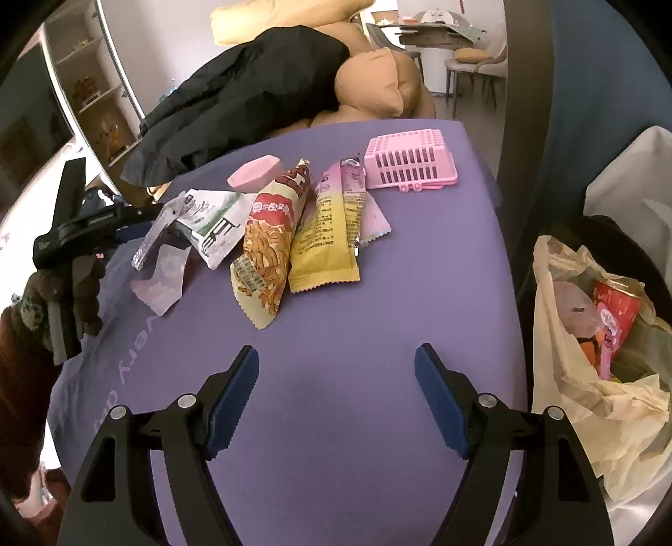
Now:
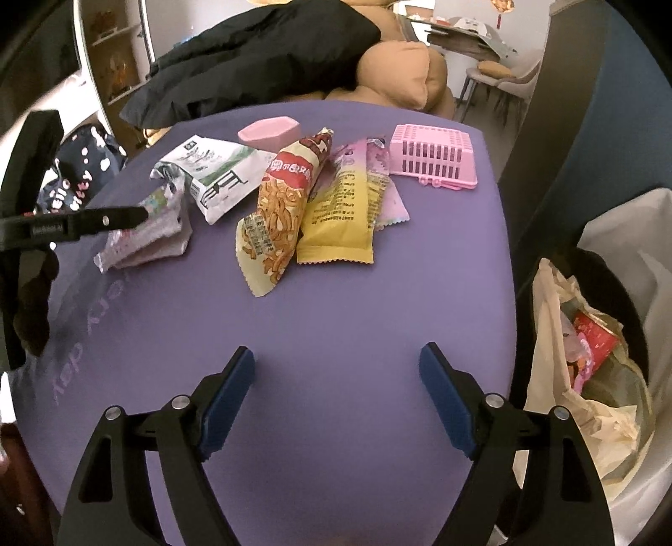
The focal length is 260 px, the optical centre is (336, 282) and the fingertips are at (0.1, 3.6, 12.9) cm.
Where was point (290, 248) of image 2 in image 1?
[281, 281]
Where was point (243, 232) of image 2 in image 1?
[235, 274]
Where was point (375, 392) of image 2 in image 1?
[374, 398]
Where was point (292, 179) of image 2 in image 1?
[272, 218]
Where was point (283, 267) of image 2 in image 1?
[278, 298]
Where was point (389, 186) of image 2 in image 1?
[368, 202]
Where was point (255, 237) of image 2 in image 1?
[246, 276]
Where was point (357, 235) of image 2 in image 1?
[340, 257]
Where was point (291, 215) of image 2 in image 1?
[275, 251]
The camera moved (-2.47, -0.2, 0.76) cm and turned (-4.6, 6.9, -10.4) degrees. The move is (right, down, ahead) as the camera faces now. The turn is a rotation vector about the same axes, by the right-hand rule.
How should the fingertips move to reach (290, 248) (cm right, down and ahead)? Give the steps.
Same point in image 1: (281, 281)
Lens distortion: small
Without the rotation = (281, 281) rotated by (4.6, -6.9, 10.4) degrees = (250, 247)
Shift in x = 250 − 290 = -40 px
Pixels from centre = 250 − 336 = -86 px
Depth = (focal length × move right − pixels from centre × move ahead) / shift = (260 × (-2.47) − (-86) × 0.76) / (-40) = (-642.2 − (-65.36)) / (-40) = -576.84 / (-40) = 14.4 cm
Right of the camera = (x − centre x) × depth / focal length = (290 − 336) × 14.4 / 260 = -2.5 cm
Down from the camera = (y − centre y) × depth / focal length = (248 − 282) × 14.4 / 260 = -1.9 cm
From the fingertips = (right, down, depth) − fingertips = (-2.5, -1.9, 14.4) − (0.1, 3.6, 12.9) = (-2.6, -5.5, 1.5) cm
Is that point where the fingertips would close? no
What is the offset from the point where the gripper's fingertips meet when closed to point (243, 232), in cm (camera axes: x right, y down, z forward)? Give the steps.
Same point in image 1: (235, 274)
Lens distortion: small
Without the rotation = (235, 274) rotated by (4.6, -6.9, 10.4) degrees = (201, 230)
Shift in x = 201 − 243 = -42 px
Pixels from centre = 201 − 336 = -135 px
Depth = (focal length × move right − pixels from centre × move ahead) / shift = (260 × (-2.47) − (-135) × 0.76) / (-42) = (-642.2 − (-102.6)) / (-42) = -539.6 / (-42) = 12.8 cm
Right of the camera ≈ -4.9 cm
Down from the camera ≈ -2.6 cm
From the fingertips = (right, down, depth) − fingertips = (-4.9, -2.6, 12.8) − (0.1, 3.6, 12.9) = (-5.0, -6.2, -0.1) cm
Is that point where the fingertips would close? no
